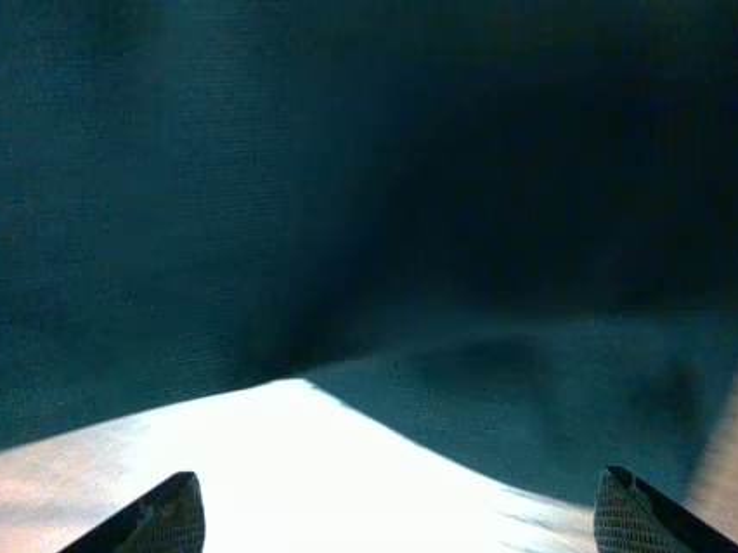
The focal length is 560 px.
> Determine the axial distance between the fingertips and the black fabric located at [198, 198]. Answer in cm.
Approximately 7.4 centimetres.
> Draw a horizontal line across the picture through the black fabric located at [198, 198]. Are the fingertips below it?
Yes.
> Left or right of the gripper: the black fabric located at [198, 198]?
Left.
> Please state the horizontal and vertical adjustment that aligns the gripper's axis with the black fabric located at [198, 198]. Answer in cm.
Left: 5.2 centimetres, up: 3.6 centimetres.
